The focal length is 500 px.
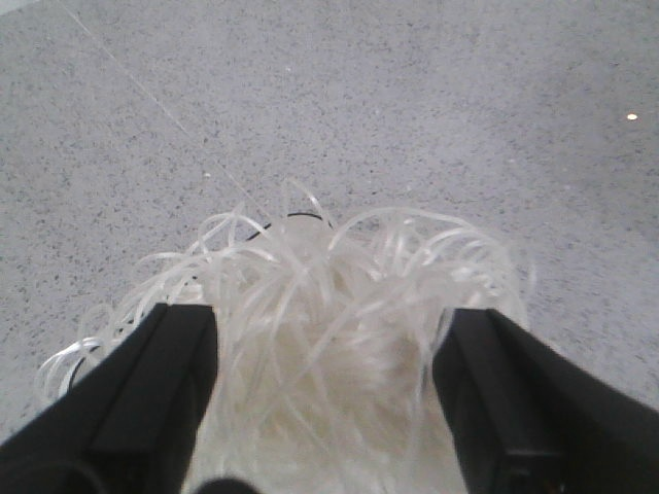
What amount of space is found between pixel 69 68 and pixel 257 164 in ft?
0.547

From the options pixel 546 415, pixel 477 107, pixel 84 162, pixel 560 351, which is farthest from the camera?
pixel 477 107

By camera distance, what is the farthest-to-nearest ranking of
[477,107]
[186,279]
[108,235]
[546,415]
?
[477,107] → [108,235] → [186,279] → [546,415]

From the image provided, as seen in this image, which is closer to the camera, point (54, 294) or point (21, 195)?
point (54, 294)

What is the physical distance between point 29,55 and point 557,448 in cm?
42.4

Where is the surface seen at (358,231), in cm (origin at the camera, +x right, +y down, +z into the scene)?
(1.7, 0.4, 29.6)

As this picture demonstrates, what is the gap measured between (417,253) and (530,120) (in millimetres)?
213

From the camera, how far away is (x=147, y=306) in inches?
9.32

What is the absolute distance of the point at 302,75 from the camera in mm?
374

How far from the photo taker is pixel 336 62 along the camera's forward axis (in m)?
0.384

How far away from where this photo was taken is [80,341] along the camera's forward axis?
0.252 meters

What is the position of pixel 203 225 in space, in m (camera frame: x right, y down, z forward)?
(-0.073, 0.001, 0.289)

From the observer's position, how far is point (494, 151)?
0.337 meters

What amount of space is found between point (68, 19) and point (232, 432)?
1.262 feet

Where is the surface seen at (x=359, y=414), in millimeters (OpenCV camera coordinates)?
(8, 54, 143)

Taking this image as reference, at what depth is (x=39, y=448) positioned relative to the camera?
2.70 inches

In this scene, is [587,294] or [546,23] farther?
[546,23]

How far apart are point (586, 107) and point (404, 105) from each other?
13.2 centimetres

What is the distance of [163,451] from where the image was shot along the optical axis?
0.253ft

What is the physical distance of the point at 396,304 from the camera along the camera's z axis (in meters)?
0.151

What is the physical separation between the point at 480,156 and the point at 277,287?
8.54 inches

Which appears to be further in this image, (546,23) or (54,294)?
(546,23)

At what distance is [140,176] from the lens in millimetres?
314
